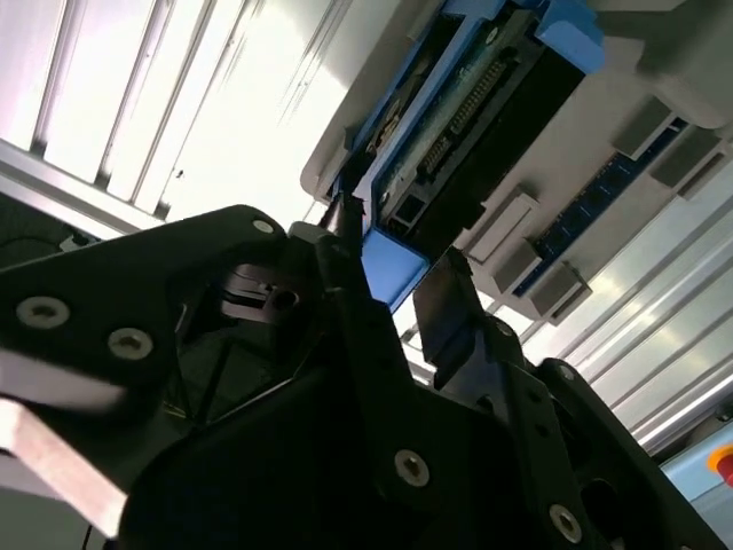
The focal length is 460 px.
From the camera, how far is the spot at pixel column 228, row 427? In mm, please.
~66 millimetres
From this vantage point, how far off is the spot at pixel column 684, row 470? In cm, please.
~39.2 centimetres
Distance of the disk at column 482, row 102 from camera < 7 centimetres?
No
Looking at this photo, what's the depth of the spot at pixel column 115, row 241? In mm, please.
~80 millimetres
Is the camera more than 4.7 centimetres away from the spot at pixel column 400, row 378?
Yes
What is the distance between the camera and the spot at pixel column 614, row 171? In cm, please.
~26.8 centimetres
